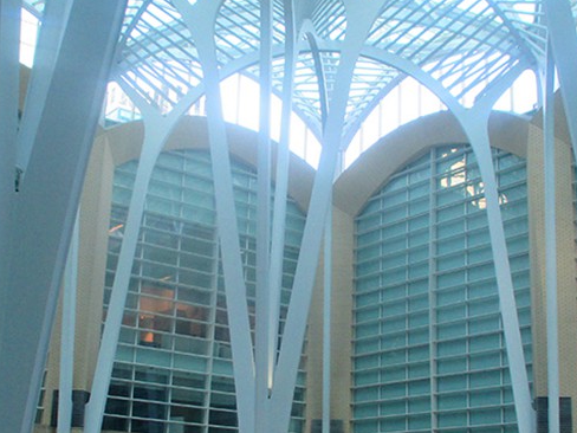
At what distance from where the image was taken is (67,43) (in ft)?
26.5

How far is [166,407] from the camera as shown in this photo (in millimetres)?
42333

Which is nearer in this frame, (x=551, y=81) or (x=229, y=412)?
(x=551, y=81)

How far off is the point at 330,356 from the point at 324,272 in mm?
4350

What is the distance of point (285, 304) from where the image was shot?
48201mm

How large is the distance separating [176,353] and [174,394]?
6.38ft

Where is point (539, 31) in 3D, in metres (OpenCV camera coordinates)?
(10.10, -7.41, 38.26)

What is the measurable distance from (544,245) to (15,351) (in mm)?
31818

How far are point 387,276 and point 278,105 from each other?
34.2ft

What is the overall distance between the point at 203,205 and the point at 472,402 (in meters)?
15.9

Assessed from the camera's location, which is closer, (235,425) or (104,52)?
(104,52)

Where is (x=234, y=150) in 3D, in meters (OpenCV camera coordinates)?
(-2.59, -3.14, 45.59)

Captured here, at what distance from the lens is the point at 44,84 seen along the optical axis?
8570mm

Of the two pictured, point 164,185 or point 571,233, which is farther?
point 164,185

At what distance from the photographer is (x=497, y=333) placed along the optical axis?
40.5 m

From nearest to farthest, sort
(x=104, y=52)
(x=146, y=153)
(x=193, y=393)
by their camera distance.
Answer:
(x=104, y=52), (x=146, y=153), (x=193, y=393)

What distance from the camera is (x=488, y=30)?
39.1 meters

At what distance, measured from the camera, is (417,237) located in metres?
45.2

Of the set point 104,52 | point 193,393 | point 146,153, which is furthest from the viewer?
point 193,393

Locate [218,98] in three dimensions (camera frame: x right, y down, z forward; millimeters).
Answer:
(-1825, -3042, 24662)

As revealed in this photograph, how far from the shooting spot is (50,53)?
342 inches

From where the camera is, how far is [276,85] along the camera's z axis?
148 ft

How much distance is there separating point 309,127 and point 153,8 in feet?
37.0
